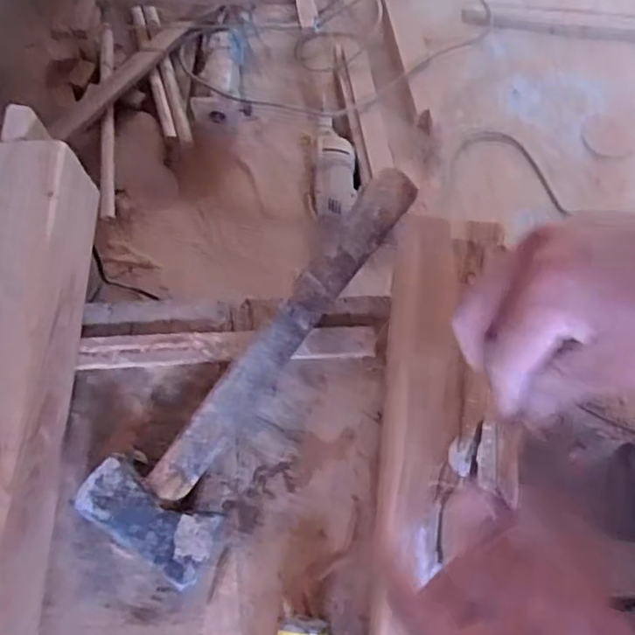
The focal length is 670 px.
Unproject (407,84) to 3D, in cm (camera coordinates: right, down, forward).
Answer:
(17.5, -45.5, 130.7)

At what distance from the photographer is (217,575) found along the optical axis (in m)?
0.445

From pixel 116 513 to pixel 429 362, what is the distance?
0.718ft

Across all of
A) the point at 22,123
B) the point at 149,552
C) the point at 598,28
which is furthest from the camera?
the point at 598,28

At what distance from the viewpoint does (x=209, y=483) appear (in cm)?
46.4

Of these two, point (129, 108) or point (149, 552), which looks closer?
point (149, 552)

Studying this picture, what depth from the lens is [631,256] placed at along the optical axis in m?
0.269

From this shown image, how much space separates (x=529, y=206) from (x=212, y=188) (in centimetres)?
60.9

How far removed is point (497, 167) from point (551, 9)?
389 millimetres

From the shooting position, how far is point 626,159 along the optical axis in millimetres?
1303

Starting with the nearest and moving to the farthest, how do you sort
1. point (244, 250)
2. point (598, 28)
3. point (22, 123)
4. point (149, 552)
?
point (149, 552), point (22, 123), point (244, 250), point (598, 28)

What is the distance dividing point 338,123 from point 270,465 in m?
0.946

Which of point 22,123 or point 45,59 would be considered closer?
point 22,123

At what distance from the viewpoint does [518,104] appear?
4.418 ft

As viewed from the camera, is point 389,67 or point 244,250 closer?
point 244,250

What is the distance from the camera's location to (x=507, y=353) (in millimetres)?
290

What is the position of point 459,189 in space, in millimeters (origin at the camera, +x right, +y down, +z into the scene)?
(277, -250, 1305)

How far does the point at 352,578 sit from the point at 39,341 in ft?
0.835

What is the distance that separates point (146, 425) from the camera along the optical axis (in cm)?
48.0

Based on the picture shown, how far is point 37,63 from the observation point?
1.330 meters

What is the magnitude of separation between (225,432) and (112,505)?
0.084 metres

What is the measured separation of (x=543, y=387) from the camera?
30.7 centimetres

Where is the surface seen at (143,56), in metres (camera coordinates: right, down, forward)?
(-0.338, -0.508, 1.303)
